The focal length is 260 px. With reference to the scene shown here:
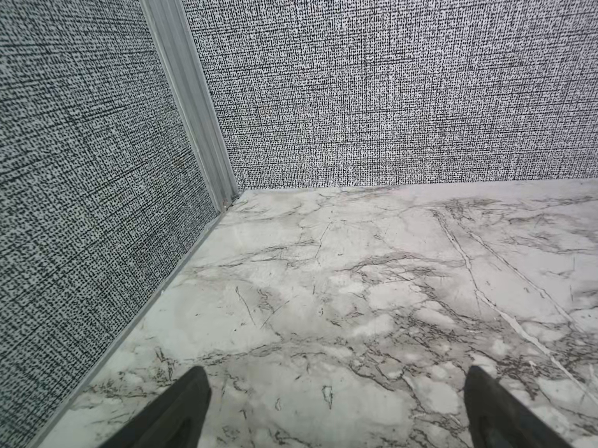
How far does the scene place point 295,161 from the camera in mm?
517

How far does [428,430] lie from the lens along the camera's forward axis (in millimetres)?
163

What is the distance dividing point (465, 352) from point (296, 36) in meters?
0.454

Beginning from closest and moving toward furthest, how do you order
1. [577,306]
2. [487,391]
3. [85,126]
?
[487,391] < [577,306] < [85,126]

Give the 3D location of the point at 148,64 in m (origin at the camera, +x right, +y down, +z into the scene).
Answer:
(-0.215, -0.219, 0.424)

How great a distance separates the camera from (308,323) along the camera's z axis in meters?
0.252

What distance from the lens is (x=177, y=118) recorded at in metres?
0.474

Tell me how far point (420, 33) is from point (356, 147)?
0.184m

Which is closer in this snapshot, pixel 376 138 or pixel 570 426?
pixel 570 426

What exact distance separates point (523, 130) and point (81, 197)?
63.1 cm

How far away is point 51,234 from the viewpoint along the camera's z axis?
0.298 m

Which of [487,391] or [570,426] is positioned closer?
[487,391]

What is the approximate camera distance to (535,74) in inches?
14.24

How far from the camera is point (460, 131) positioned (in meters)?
0.423

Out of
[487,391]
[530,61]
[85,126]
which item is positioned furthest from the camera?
[530,61]

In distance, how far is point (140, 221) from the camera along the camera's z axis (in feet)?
1.299

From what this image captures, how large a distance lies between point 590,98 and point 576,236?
0.244 metres

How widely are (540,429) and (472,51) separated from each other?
0.474 metres

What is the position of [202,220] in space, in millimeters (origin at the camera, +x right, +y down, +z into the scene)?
(-177, -5, 524)

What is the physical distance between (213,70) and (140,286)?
13.44 inches

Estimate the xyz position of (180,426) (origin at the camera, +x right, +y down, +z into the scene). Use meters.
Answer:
(-0.035, 0.058, 0.083)

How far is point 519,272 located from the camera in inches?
9.81
